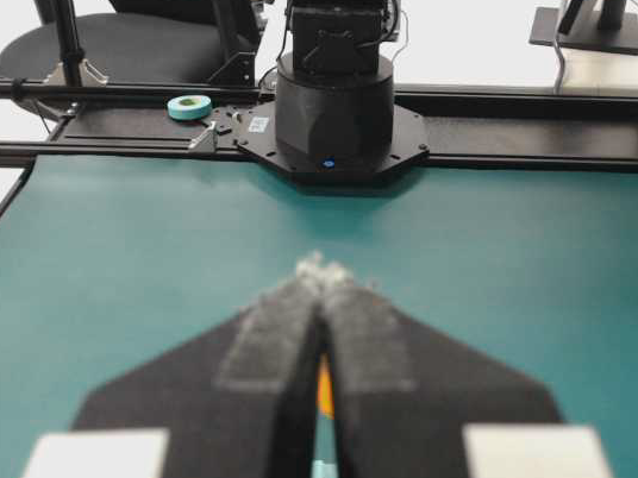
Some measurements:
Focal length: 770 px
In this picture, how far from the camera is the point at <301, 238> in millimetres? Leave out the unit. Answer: 749
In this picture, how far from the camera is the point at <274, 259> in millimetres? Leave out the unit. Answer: 714
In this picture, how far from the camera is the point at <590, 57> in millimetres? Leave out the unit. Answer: 1427
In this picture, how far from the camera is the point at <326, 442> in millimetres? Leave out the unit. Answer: 509
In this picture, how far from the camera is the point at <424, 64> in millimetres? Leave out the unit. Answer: 1305
